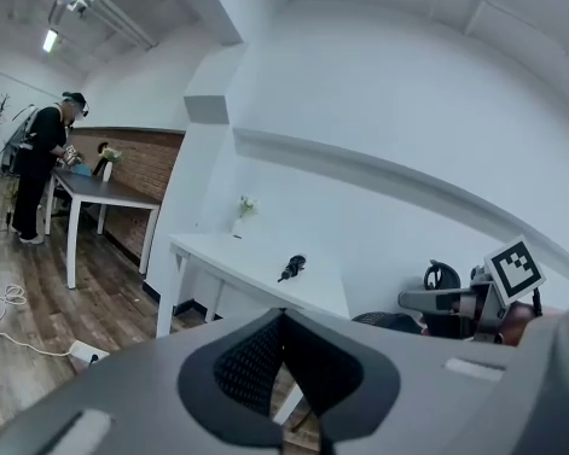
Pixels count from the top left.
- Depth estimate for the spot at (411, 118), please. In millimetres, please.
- 872mm
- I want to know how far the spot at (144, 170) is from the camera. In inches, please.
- 63.2in
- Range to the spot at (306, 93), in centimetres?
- 102.7cm
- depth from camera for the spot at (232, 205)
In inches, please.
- 51.2in
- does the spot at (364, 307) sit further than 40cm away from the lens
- Yes
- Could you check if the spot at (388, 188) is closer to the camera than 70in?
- Yes
